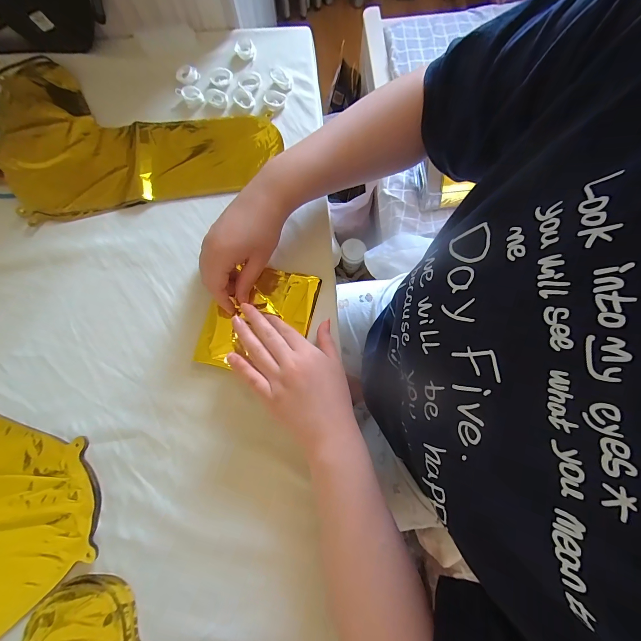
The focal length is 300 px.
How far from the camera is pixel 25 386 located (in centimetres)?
35.5

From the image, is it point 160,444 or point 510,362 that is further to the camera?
point 160,444

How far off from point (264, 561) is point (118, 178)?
49.4cm

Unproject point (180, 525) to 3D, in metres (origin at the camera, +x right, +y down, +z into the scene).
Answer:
(-0.148, 0.217, 0.321)

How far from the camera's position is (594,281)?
0.170 m

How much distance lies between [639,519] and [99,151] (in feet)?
2.045

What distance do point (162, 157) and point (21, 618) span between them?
540 mm

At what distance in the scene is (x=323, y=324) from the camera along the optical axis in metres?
0.349

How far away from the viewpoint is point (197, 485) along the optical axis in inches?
12.96

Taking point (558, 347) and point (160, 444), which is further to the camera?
point (160, 444)

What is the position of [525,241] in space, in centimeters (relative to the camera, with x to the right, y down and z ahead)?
(14.0, -5.4, 20.8)

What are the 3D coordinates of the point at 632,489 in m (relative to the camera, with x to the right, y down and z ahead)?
(0.158, 0.085, 0.154)

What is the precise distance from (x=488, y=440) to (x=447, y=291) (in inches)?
4.86

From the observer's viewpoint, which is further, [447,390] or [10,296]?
[10,296]

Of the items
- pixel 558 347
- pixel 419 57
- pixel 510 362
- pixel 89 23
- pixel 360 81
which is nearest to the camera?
pixel 558 347

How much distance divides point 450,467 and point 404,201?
2.241ft

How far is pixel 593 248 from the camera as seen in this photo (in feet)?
0.557

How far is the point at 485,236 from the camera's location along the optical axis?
241 mm

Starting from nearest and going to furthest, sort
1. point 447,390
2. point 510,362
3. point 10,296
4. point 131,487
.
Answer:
point 510,362 < point 447,390 < point 131,487 < point 10,296

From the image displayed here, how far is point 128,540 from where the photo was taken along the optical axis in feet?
1.049

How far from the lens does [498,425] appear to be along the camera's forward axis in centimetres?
22.3

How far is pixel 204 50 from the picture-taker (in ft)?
1.519

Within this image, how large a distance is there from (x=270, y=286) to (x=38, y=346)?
29.0 centimetres
